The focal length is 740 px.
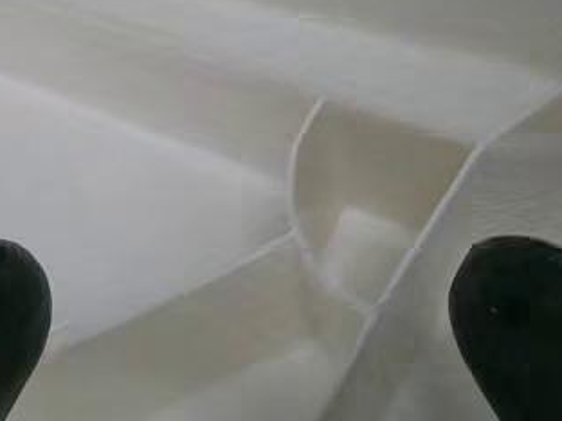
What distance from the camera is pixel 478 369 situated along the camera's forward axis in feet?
0.311

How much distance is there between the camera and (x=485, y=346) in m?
0.090

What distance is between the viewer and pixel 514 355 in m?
0.086

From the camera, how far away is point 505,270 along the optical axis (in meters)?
0.092

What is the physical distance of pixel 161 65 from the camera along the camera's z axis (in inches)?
7.64

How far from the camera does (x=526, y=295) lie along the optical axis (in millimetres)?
87

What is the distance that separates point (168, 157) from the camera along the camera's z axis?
196 mm

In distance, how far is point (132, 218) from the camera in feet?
0.607

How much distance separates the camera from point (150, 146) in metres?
0.201
